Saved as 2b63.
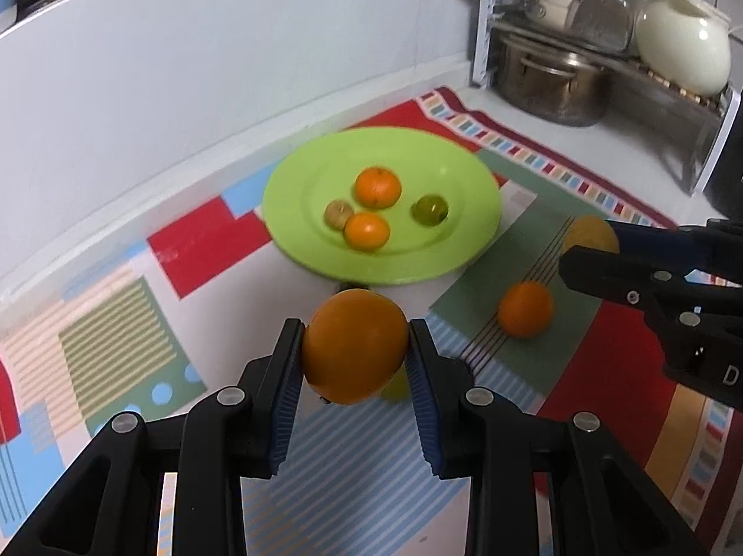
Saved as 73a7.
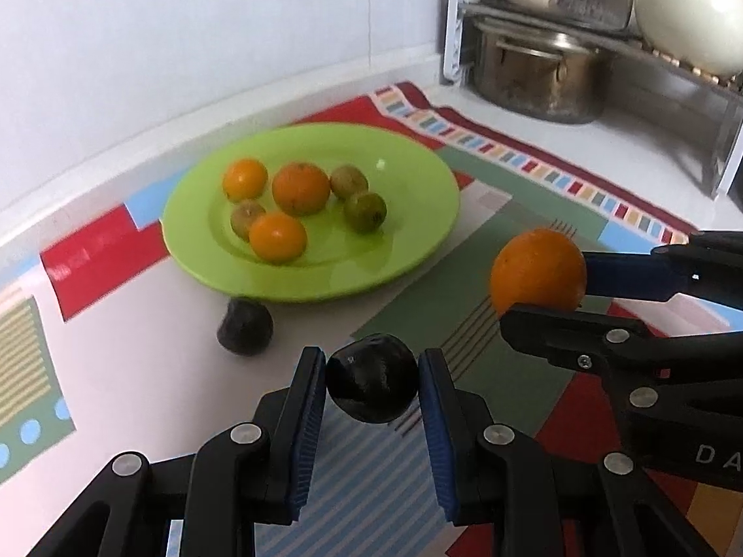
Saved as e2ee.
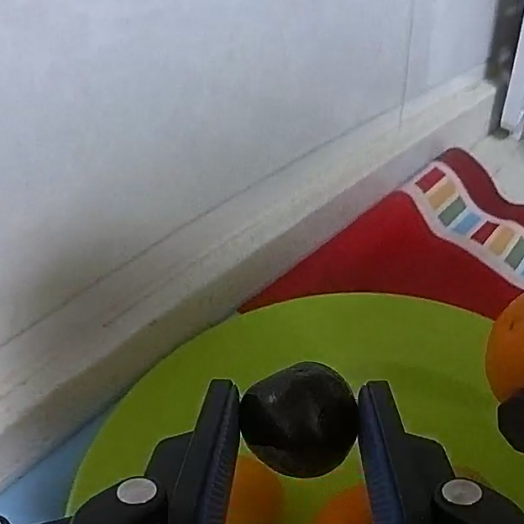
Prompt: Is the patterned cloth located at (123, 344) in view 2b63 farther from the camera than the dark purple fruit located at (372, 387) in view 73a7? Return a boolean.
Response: true

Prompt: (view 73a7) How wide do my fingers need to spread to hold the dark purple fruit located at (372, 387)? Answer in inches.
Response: 1.1 inches

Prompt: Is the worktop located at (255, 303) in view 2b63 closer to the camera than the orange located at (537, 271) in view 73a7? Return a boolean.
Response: false

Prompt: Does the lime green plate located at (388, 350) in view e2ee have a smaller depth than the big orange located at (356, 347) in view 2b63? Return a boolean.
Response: false

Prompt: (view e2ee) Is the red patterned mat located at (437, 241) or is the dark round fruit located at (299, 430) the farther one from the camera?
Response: the red patterned mat

